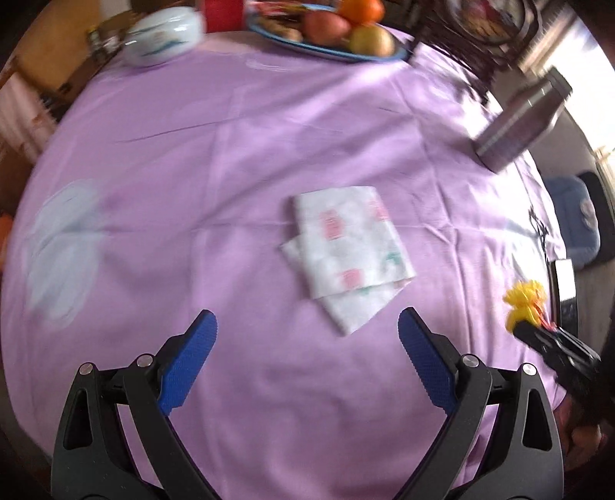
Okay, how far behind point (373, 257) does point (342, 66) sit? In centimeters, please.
9 cm.

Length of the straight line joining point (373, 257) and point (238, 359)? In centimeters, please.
13 cm.

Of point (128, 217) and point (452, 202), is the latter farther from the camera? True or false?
True.

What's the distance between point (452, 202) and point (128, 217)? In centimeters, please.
33 cm.

